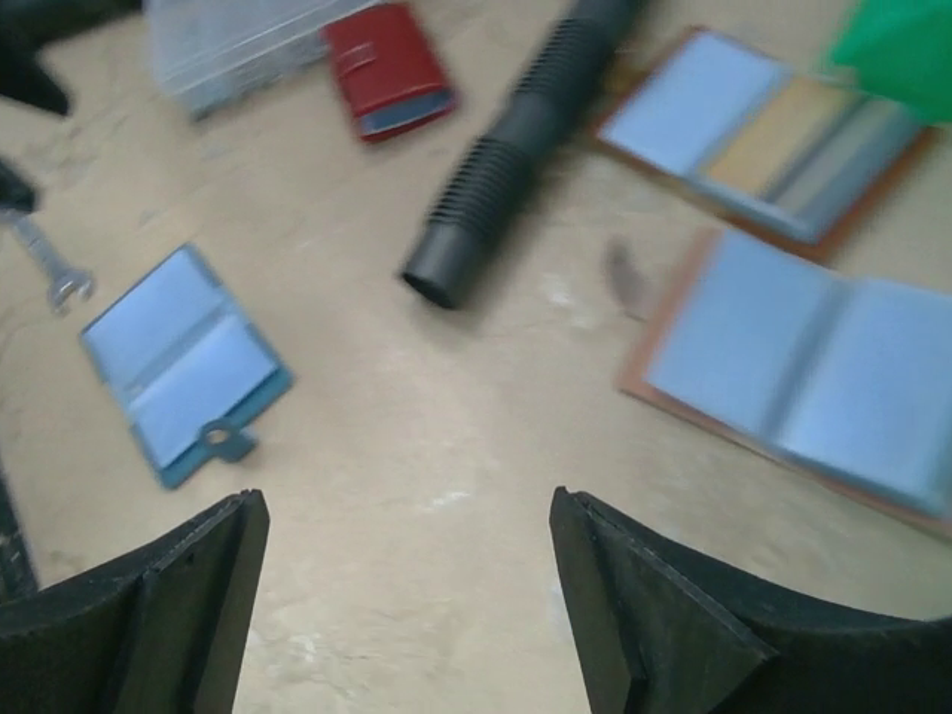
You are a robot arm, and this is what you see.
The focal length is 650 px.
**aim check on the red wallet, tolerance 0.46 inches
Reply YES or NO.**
NO

